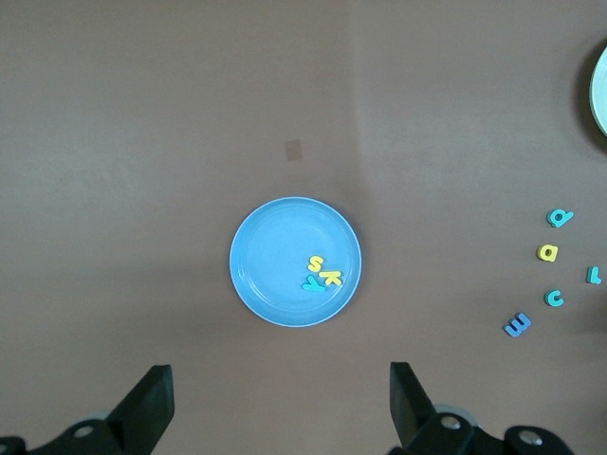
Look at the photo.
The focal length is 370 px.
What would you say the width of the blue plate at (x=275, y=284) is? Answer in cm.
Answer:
19.7 cm
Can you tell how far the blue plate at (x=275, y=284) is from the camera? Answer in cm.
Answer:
57.0 cm
